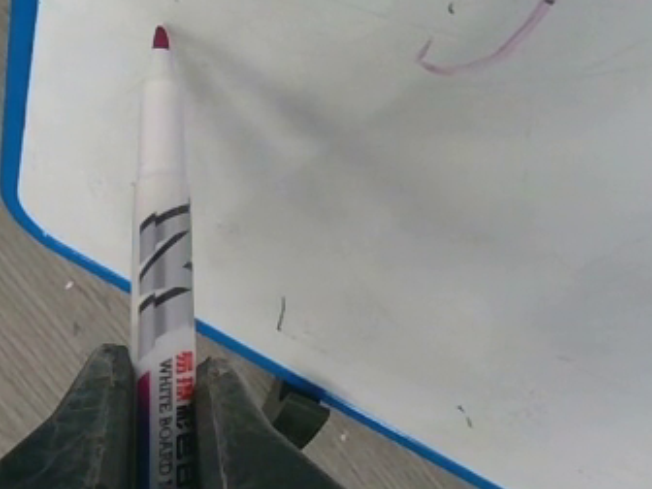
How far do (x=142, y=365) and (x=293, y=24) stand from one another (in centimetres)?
6.7

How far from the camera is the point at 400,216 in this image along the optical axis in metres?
0.182

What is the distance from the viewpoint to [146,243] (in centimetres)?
13.5

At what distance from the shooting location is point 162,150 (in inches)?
5.66

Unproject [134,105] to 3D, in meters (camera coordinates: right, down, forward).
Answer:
(-0.043, -0.031, 0.184)

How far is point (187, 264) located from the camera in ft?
0.445

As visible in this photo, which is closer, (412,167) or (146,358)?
(146,358)

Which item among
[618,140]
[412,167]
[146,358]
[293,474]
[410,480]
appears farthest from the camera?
[410,480]

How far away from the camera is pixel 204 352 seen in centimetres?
27.4

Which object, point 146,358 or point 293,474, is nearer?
point 293,474

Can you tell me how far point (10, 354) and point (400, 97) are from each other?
0.582 feet

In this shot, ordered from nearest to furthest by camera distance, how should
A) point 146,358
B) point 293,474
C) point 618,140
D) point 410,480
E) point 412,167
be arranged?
point 293,474 < point 146,358 < point 618,140 < point 412,167 < point 410,480

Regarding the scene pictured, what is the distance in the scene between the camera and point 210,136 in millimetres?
185

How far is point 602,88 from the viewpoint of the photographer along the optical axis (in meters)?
0.141

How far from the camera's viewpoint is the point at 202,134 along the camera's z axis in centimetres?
18.4

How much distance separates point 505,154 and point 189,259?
0.061 meters

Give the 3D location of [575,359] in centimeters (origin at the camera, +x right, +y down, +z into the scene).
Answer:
(5.4, 2.6, 19.9)

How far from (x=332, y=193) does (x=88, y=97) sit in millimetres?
60

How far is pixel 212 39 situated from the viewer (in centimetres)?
16.1

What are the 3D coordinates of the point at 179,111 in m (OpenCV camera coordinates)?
(-0.027, -0.024, 0.151)

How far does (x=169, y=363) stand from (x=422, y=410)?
0.431 ft

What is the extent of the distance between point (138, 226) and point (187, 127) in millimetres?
52

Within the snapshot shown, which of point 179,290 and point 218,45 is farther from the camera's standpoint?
point 218,45
